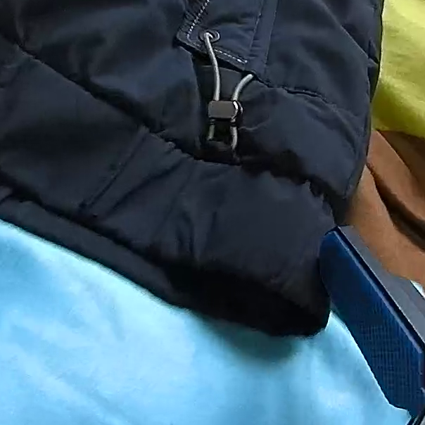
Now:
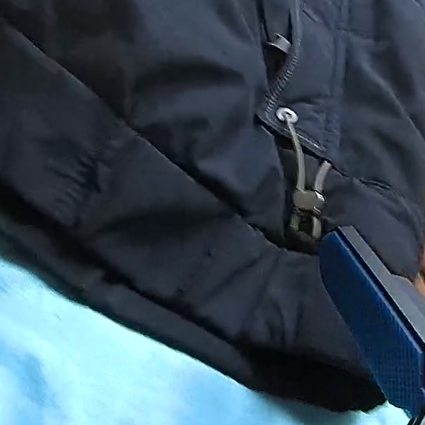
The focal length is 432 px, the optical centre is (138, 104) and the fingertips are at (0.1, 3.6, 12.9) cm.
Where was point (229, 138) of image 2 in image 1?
[133, 55]
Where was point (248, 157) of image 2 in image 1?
[158, 73]
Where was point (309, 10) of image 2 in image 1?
out of view
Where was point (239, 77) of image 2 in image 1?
out of view
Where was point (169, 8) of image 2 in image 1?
out of view
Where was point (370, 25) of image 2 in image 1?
out of view
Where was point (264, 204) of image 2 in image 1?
[177, 117]
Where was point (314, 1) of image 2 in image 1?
out of view
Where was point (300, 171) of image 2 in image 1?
[216, 83]
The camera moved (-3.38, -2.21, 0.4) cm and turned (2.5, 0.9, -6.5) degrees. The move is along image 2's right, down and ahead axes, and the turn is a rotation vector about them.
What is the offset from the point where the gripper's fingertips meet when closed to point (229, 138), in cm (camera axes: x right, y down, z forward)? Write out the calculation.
Match in image 1: (133, 55)
Lens distortion: small
Without the rotation = (133, 55) rotated by (-2.5, -0.9, 6.5) degrees = (131, 73)
Shift in x = 131 - 229 = -98 px
Pixels from centre = 131 - 138 = -7 px
Depth = (focal length * move right - pixels from centre * move ahead) / shift = (432 * (-3.38) - (-7) * 0.4) / (-98) = (-1460.16 - (-2.8)) / (-98) = -1457.36 / (-98) = 14.9 cm
Right of the camera = (x - centre x) * depth / focal length = (229 - 138) * 14.9 / 432 = 3.1 cm
Down from the camera = (y - centre y) * depth / focal length = (138 - 104) * 14.9 / 432 = 1.2 cm
From the fingertips = (right, down, depth) - fingertips = (3.1, 1.2, 14.9) - (0.1, 3.6, 12.9) = (3.0, -2.4, 2.0) cm
Between the fingers? no
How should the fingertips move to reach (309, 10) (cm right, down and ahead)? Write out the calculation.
Match in image 1: out of view, so can't triangulate
Depth ≈ 22.3 cm
Right of the camera ≈ 9.5 cm
Down from the camera ≈ -5.2 cm
From the fingertips = (right, down, depth) - fingertips = (9.5, -5.2, 22.3) - (0.1, 3.6, 12.9) = (9.4, -8.8, 9.4) cm
Between the fingers? no
